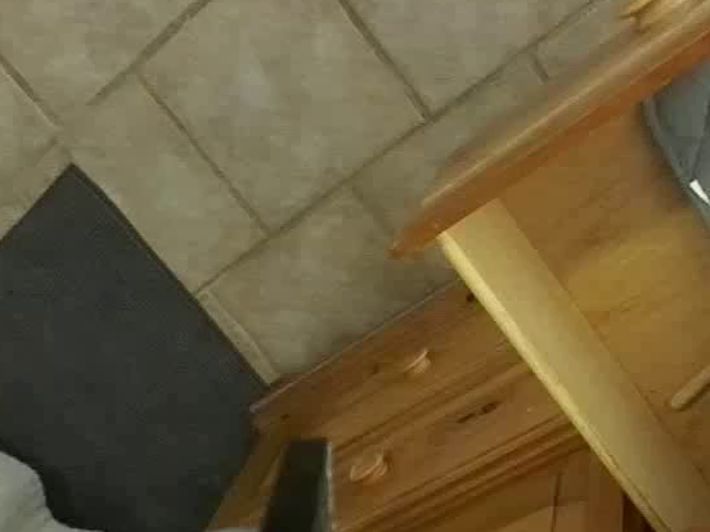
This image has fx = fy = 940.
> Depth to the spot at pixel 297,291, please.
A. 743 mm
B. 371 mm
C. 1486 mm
C. 1486 mm
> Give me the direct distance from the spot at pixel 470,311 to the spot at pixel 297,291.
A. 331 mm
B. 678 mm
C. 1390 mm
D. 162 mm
A. 331 mm
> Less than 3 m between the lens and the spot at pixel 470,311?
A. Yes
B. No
A. Yes
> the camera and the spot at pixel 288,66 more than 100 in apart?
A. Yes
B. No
B. No
